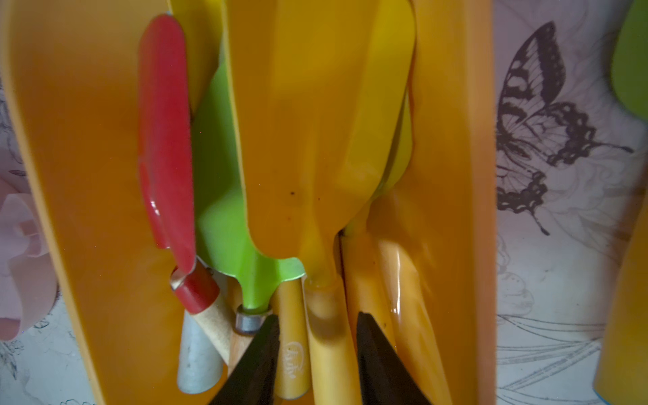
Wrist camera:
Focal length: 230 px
In the photo, the wooden handle at pixel column 291, row 381 is found to the left of the gripper.
The fingertips would draw level with the wooden handle at pixel column 291, row 381 after a forward move of 0.3 in.
